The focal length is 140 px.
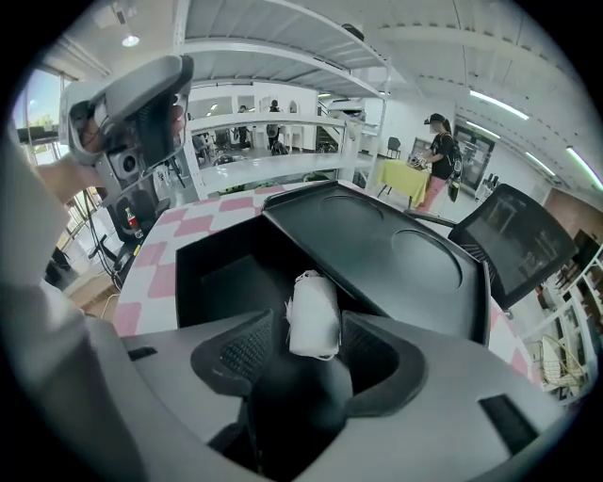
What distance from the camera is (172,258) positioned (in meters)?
0.20

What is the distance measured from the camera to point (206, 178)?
0.87 metres

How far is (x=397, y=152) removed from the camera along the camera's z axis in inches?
165.14

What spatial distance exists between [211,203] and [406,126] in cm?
617.6

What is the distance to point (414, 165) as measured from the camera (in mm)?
1603

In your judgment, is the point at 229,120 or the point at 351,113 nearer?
the point at 229,120

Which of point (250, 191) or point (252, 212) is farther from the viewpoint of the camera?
point (250, 191)

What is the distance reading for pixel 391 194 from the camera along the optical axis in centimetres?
265.0

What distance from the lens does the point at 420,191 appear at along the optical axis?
1557mm

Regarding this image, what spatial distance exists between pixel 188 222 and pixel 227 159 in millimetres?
1385

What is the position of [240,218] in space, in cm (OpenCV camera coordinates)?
(-13.4, -4.9, 28.8)

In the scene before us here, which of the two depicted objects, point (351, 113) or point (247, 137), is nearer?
point (351, 113)

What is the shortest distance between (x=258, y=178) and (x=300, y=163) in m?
0.48

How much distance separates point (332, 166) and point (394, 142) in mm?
4520

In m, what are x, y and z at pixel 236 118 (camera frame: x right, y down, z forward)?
(-0.385, -0.718, 0.627)

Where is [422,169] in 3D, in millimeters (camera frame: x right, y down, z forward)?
(1714, -1034, 1563)

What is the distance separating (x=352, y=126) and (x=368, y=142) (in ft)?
16.25

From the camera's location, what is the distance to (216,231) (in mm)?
258

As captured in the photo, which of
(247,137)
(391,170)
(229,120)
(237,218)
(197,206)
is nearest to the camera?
(237,218)

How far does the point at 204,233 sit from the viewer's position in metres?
0.25

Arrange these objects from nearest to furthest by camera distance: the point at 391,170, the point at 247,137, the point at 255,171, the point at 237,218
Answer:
the point at 237,218, the point at 255,171, the point at 391,170, the point at 247,137

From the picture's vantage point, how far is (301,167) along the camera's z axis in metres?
1.13

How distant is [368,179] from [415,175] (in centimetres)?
66.7
